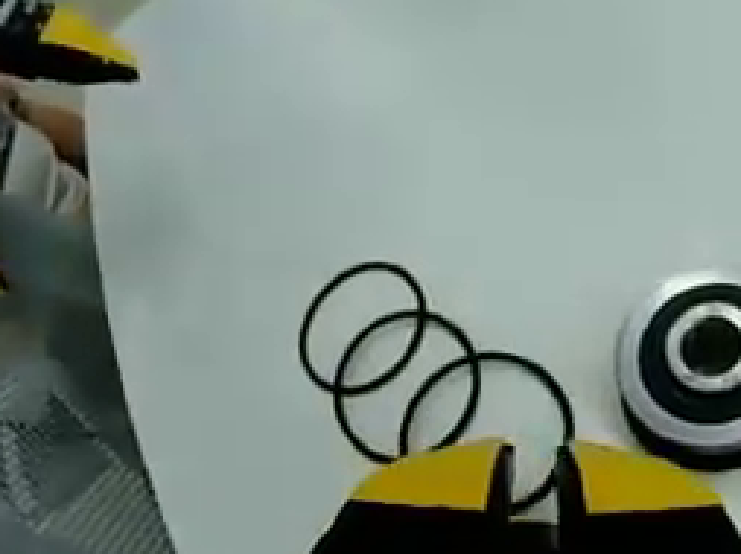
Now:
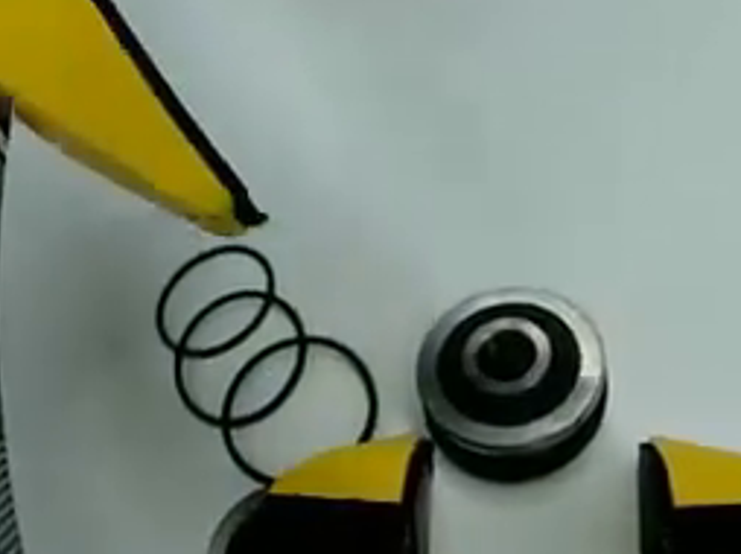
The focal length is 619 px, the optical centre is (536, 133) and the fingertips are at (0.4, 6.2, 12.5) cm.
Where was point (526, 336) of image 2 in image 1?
[730, 322]
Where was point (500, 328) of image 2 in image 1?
[700, 316]
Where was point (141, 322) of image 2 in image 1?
[286, 363]
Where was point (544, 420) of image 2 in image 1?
out of view
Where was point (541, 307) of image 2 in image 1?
[737, 285]
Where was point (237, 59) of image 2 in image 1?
[313, 58]
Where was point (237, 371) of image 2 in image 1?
[407, 403]
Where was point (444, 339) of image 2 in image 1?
[641, 337]
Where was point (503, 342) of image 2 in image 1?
[706, 332]
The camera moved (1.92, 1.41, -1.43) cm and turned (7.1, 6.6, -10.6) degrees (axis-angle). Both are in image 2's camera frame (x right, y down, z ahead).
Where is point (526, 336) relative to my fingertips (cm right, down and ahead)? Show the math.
In image 1: (730, 322)
Lens distortion: significant, but it mostly cancels in the depth
Without the rotation = (730, 322) rotated by (-7.1, -6.6, 10.6) degrees = (616, 430)
Disparity in y = 430 - 336 = 94 px
Pixels from centre = 430 - 133 = 297 px
Depth = (focal length * move down - pixels from centre * move ahead) / disparity = (619 * 1.41 - 297 * (-1.43)) / 94 = (872.79 - (-424.71)) / 94 = 1297.5 / 94 = 13.8 cm
Right of the camera ≈ -0.2 cm
Down from the camera ≈ 4.7 cm
Offset = (right, down, depth) - fingertips = (-0.2, 4.7, 13.8) - (0.4, 6.2, 12.5) = (-0.6, -1.5, 1.3) cm
Between the fingers? maybe
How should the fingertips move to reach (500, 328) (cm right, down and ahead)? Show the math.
In image 1: (700, 316)
Lens distortion: small
Without the rotation = (700, 316) rotated by (-7.1, -6.6, 10.6) degrees = (588, 420)
Disparity in y = 420 - 328 = 92 px
Pixels from centre = 420 - 133 = 287 px
Depth = (focal length * move down - pixels from centre * move ahead) / disparity = (619 * 1.41 - 287 * (-1.43)) / 92 = (872.79 - (-410.41)) / 92 = 1283.2 / 92 = 13.9 cm
Right of the camera = (x - centre x) * depth / focal length = (500 - 536) * 13.9 / 619 = -0.8 cm
Down from the camera = (y - centre y) * depth / focal length = (328 - 133) * 13.9 / 619 = 4.4 cm
Offset = (right, down, depth) - fingertips = (-0.8, 4.4, 13.9) - (0.4, 6.2, 12.5) = (-1.2, -1.8, 1.4) cm
Between the fingers? maybe
